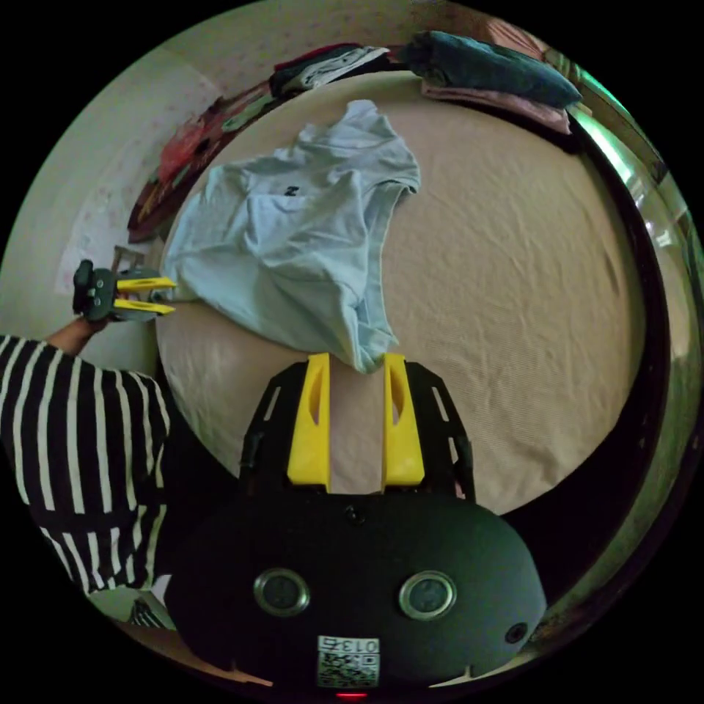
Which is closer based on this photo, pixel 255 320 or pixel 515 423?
pixel 515 423

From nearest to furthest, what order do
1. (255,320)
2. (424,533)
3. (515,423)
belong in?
(424,533)
(515,423)
(255,320)

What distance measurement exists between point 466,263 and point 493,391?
11.5 cm

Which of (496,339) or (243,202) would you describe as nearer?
(496,339)

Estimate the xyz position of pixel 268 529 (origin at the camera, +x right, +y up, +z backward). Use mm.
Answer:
(-23, -45, -40)

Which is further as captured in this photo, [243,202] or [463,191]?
[243,202]

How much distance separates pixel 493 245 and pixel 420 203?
0.282ft

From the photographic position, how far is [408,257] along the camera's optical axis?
174 mm

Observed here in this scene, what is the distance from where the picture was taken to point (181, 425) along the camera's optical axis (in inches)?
10.40

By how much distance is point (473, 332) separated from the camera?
0.509 feet

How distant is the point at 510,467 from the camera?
0.452 feet

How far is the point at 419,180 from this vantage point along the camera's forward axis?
0.163 metres

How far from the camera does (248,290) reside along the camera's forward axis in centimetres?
22.3

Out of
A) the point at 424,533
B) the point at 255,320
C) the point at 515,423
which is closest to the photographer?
the point at 424,533

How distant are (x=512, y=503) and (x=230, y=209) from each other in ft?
1.795

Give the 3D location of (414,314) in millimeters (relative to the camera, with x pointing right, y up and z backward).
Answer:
(52, 38, -171)

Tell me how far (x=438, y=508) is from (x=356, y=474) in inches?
6.07

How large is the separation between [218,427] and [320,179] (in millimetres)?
364

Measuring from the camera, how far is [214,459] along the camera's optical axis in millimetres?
249

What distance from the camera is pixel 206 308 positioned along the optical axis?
0.259m

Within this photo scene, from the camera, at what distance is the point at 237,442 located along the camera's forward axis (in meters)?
0.232

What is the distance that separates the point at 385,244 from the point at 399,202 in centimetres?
5.8

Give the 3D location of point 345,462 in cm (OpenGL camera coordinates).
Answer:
(-0.9, -10.0, -18.4)
